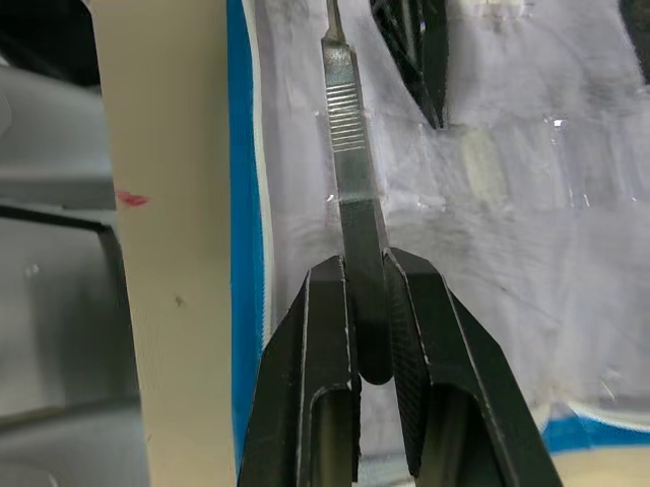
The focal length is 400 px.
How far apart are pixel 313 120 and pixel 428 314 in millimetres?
77

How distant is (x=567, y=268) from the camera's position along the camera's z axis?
0.396 ft

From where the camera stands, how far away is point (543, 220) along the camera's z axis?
123 millimetres

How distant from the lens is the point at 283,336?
6.9 centimetres

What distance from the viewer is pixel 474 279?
0.119 meters

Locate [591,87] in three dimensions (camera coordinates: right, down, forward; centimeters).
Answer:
(8.8, -5.0, 13.1)

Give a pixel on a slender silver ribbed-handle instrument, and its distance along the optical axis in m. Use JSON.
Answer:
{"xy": [344, 132], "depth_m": 0.116}

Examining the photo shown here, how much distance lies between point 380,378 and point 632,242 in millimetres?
95

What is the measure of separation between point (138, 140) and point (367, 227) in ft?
0.259

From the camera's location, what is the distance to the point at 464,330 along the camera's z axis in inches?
2.64

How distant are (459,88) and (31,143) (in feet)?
0.965

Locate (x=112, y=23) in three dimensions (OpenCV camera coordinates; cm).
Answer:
(-7.1, -7.2, 13.2)

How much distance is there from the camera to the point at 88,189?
32.1cm

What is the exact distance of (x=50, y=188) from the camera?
0.967ft

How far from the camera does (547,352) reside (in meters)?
0.116
